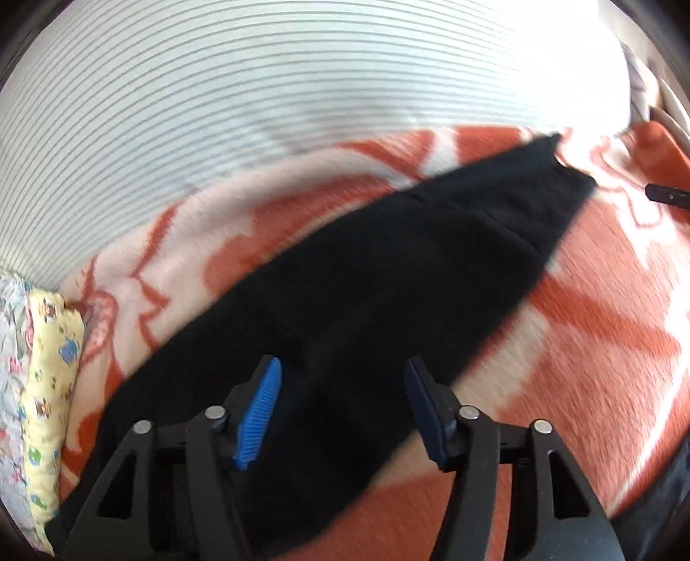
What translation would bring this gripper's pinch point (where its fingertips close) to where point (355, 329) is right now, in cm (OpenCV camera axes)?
(1.1, -0.6, 6.9)

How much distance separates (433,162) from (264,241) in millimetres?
199

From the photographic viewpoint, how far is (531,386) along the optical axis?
15.7 centimetres

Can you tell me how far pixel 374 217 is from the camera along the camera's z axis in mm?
247

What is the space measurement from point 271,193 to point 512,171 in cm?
28.8

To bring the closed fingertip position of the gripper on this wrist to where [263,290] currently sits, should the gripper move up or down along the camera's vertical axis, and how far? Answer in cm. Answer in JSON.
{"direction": "up", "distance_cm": 3.5}

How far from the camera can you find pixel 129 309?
253mm

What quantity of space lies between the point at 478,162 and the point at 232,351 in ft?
1.090

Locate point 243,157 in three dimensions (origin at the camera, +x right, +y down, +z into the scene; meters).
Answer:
(-0.092, -0.124, 0.213)

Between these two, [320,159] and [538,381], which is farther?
[320,159]

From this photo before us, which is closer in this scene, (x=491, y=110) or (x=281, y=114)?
(x=281, y=114)

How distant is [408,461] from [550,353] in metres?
0.142

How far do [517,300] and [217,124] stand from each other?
0.297 metres

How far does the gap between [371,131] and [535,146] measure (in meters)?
0.240

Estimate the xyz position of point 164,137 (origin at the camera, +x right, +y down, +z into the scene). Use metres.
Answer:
(-0.157, -0.136, 0.166)

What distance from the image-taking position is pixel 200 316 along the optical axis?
224mm

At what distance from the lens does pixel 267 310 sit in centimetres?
21.6

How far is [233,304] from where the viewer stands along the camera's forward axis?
22.4cm

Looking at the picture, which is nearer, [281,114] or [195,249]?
[281,114]

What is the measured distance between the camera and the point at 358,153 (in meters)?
0.229

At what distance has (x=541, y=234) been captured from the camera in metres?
0.204

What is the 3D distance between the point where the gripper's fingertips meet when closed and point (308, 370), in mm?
67

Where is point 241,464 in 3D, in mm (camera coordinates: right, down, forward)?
(-29, 49, 60)

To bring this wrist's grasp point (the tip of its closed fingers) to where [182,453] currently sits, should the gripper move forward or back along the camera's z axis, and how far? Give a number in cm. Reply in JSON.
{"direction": "back", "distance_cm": 7.0}

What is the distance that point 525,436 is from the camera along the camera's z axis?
6.3 centimetres
